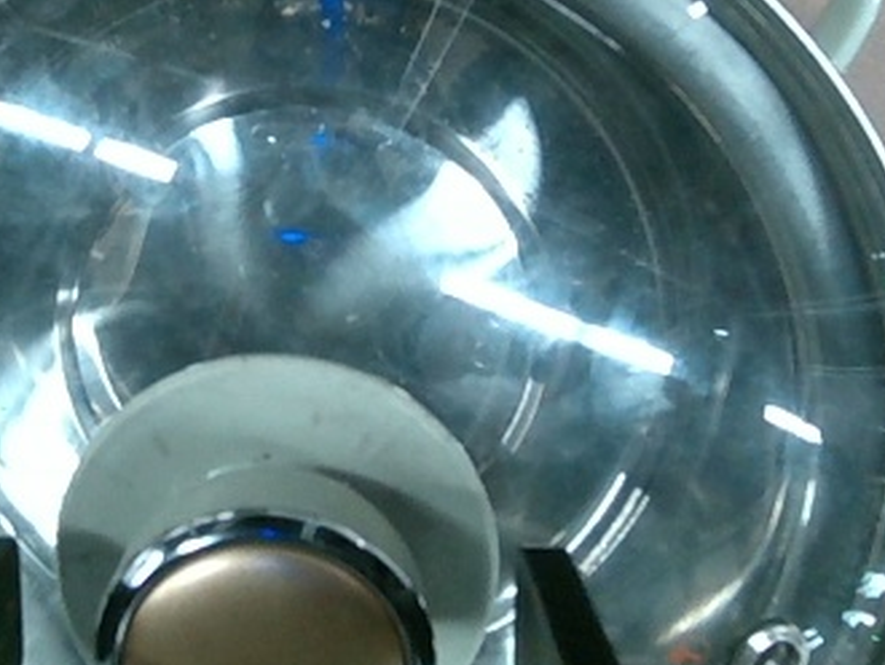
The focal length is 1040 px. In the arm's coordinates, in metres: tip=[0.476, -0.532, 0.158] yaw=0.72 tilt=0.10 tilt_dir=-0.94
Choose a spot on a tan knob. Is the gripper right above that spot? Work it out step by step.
Tan knob: pixel (266, 650)
Going straight down, the gripper lands at: (267, 616)
Gap right in the image ≈ 0.002 m
Gap up in the image ≈ 0.016 m (as if seen from straight overhead; perspective puts the point's pixel below the landing spot)
Image right, in the arm's axes = (cos(yaw), sin(yaw)) = (cos(0.72), sin(0.72)) = (0.752, 0.659)
Image up, in the arm's axes = (-sin(yaw), cos(yaw)) = (-0.659, 0.752)
Move = gap right × image right + gap up × image up = 0.002 × (0.752, 0.659) + 0.016 × (-0.659, 0.752) = (-0.009, 0.013) m
Target = tip + move = (0.476, -0.532) + (-0.009, 0.013) = (0.467, -0.519) m
Distance to move = √((-0.009)² + 0.013²) = 0.016 m
Lined up (within 0.02 m)? 0.016 < 0.02, so yes
